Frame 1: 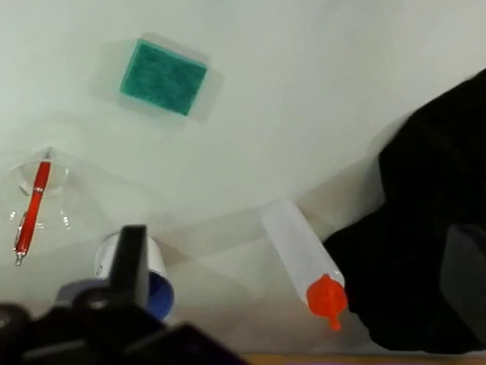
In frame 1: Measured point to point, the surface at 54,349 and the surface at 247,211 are 62.8 cm apart.
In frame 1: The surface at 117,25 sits 57.1 cm from the camera.
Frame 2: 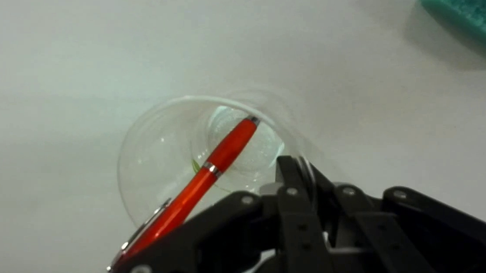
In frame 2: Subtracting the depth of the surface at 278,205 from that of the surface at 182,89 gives 9.5 cm.
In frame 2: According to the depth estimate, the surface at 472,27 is 18.5 cm from the camera.
